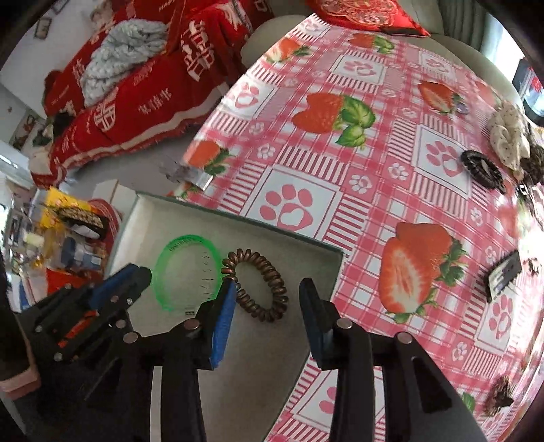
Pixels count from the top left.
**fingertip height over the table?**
approx. 3.4 cm

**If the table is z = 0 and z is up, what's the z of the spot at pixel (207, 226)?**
approx. 1.5 cm

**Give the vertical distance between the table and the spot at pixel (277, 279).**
approx. 1.5 cm

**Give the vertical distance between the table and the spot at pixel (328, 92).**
approx. 0.0 cm

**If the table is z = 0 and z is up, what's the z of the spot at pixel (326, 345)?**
approx. 7.9 cm

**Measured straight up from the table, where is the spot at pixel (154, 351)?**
approx. 10.4 cm

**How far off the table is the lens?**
approx. 16.3 cm

